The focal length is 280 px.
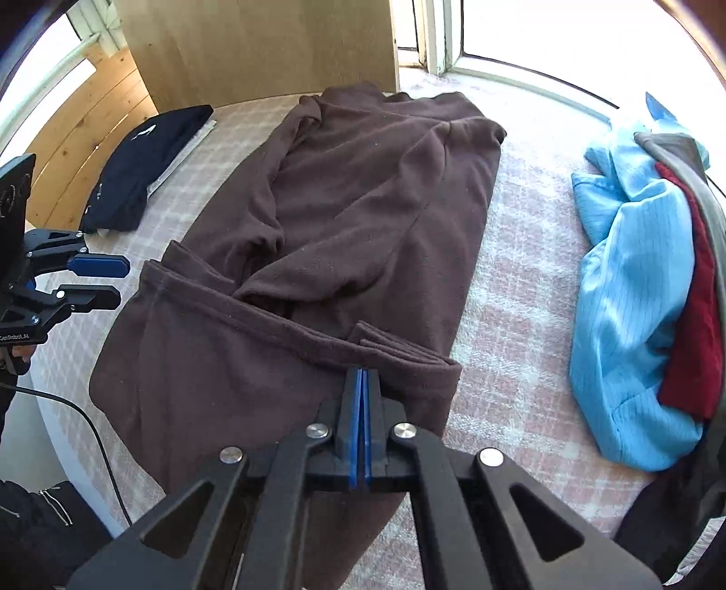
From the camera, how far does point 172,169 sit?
265 millimetres

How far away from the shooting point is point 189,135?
271mm

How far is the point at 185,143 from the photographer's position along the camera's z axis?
0.270 meters
